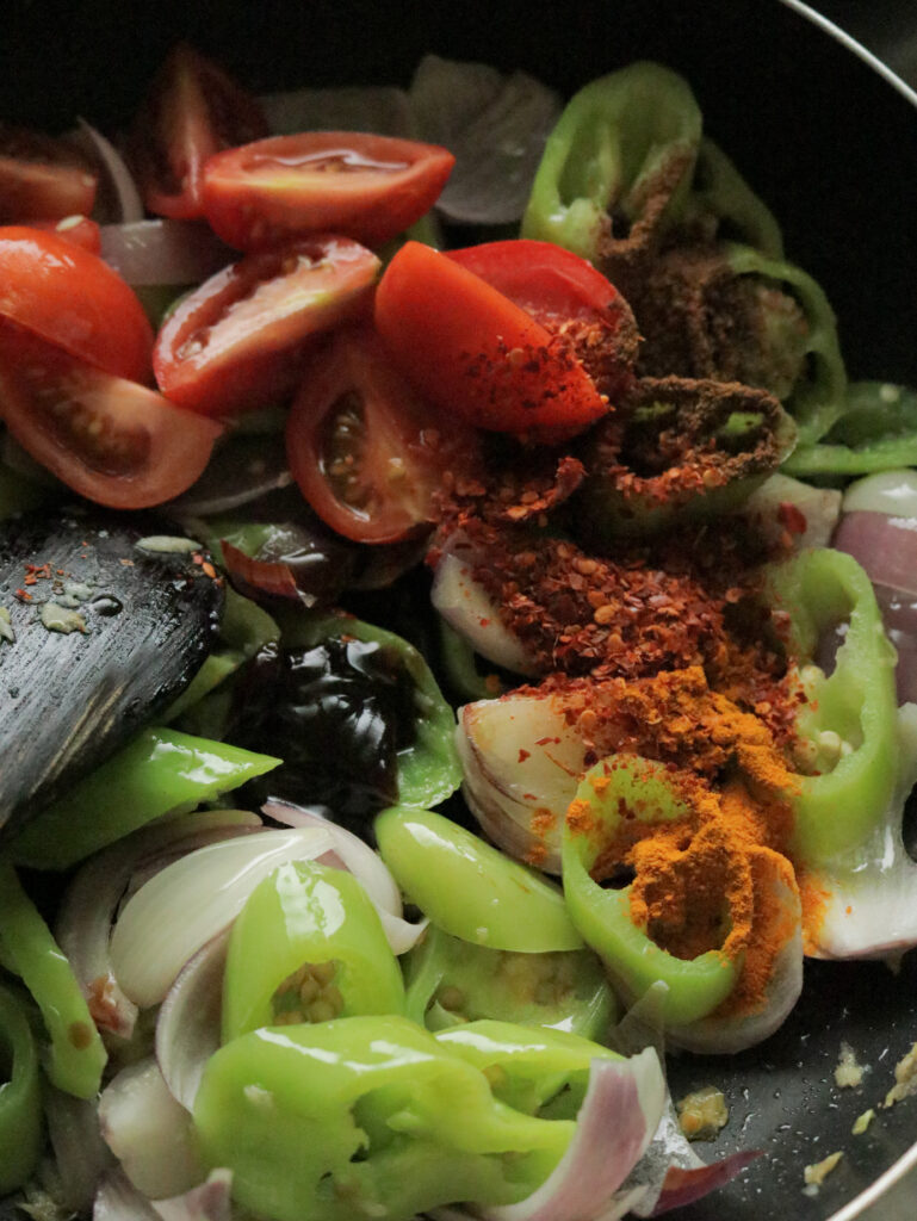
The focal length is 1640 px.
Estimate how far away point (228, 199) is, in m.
0.229
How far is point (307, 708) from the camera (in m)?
0.213
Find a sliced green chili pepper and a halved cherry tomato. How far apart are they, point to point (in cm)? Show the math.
Sliced green chili pepper: pixel (841, 704), depth ≈ 21.6 cm
Halved cherry tomato: pixel (321, 186), depth ≈ 23.0 cm
Difference across the image ≈ 10.0 cm
Depth difference = 23.0 - 21.6 = 1.4 cm
Total distance = √(difference across the image² + depth difference²) = √(10.0² + 1.4²) = 10.1 cm
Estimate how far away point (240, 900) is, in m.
0.195
